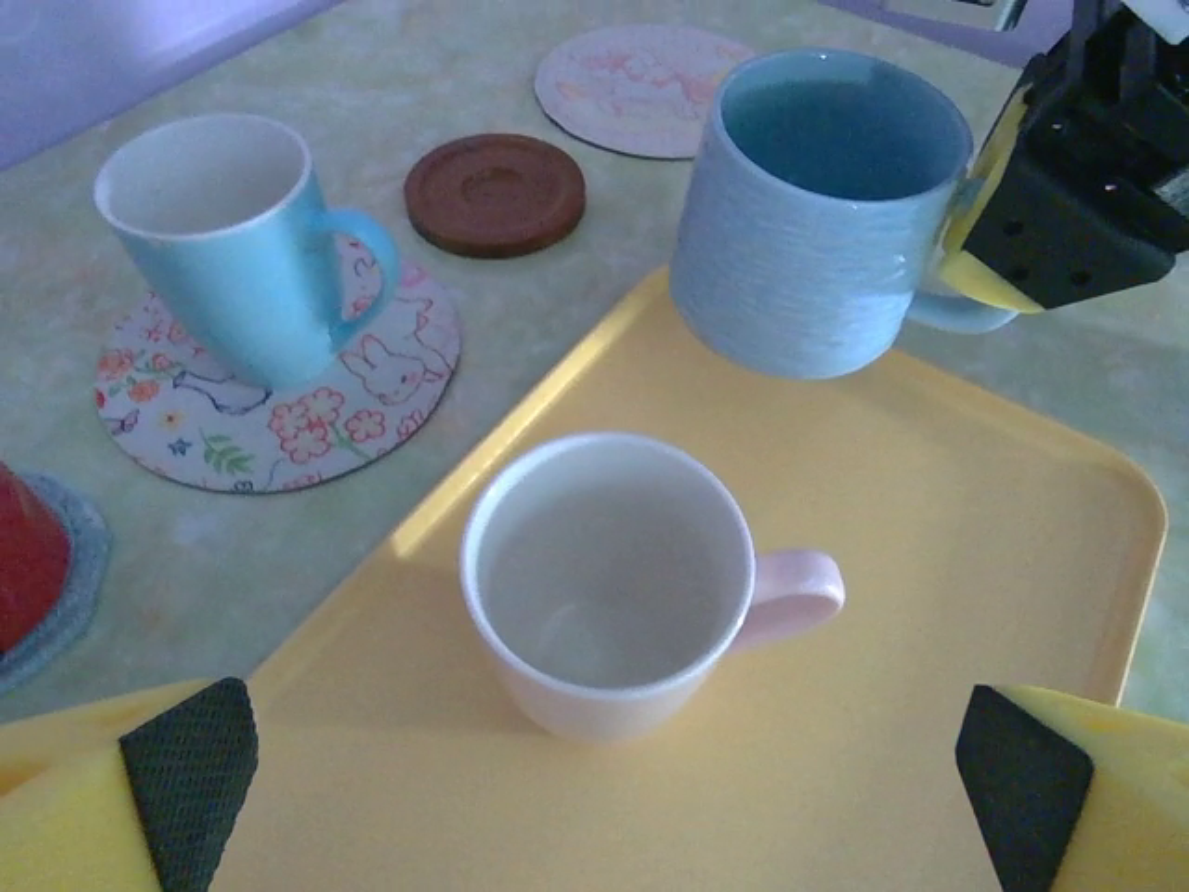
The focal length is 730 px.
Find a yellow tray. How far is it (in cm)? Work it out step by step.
Position in the image: (1004, 539)
Endpoints: (348, 581), (1150, 581)
Span in the image = 1150 - 348 = 802 px
Actual span ≈ 33.2 cm
Distance from the camera = focal length × actual span / span in the image = 730 × 33.2 / 802 = 30.2 cm
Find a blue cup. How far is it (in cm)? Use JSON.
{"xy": [818, 212], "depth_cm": 23.1}
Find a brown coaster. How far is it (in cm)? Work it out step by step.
Position in the image: (496, 196)
Endpoints: (404, 196), (586, 196)
Span in the image = 586 - 404 = 182 px
Actual span ≈ 10.9 cm
Distance from the camera = focal length × actual span / span in the image = 730 × 10.9 / 182 = 43.7 cm
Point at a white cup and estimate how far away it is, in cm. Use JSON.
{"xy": [604, 586], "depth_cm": 28.8}
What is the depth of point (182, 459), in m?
0.336
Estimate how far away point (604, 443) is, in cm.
22.3
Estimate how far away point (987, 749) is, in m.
0.094
